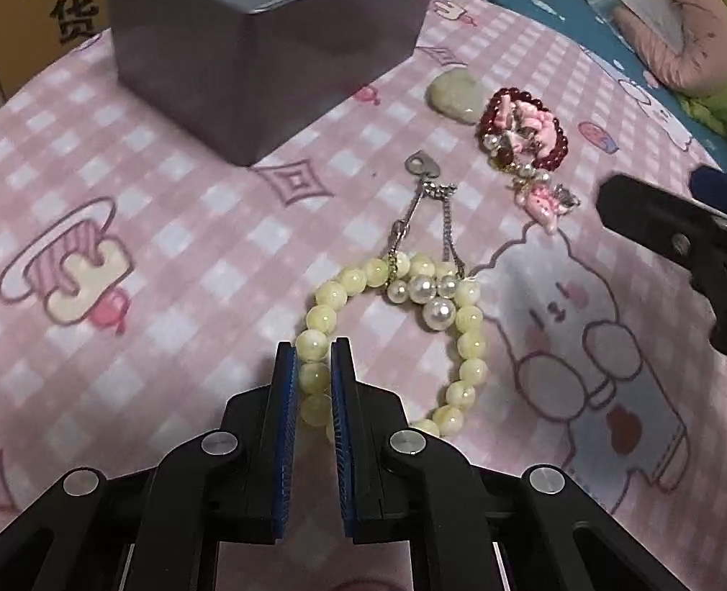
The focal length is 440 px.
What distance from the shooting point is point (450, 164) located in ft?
0.639

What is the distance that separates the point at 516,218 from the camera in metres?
0.190

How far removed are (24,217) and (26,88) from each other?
0.291 feet

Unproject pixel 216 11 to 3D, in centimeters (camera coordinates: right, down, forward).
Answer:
(-4.3, -8.6, 11.0)

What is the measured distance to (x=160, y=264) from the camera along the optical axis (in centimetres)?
13.9

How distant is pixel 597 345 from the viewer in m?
0.169

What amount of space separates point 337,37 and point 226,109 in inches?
2.21

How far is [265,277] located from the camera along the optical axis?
14.7 centimetres

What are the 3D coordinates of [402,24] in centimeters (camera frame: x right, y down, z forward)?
(2.3, -13.6, 19.6)

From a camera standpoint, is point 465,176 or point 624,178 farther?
point 465,176

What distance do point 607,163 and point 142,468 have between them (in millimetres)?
277

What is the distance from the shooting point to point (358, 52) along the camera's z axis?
17.8cm

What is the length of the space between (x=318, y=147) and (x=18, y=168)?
13.1cm

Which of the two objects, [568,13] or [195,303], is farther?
[568,13]

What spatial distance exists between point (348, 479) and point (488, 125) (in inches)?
7.39

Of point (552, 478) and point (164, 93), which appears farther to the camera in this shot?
point (164, 93)

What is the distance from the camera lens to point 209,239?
0.148 meters

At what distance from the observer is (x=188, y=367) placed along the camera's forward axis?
0.126m

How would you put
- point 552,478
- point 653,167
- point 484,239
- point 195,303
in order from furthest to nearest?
point 653,167, point 484,239, point 195,303, point 552,478

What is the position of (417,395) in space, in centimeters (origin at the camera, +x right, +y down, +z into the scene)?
(1.8, 3.2, 14.1)

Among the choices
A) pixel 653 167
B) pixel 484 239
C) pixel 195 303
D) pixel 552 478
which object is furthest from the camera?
pixel 653 167

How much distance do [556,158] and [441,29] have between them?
0.127 meters

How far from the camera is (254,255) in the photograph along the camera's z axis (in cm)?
15.0
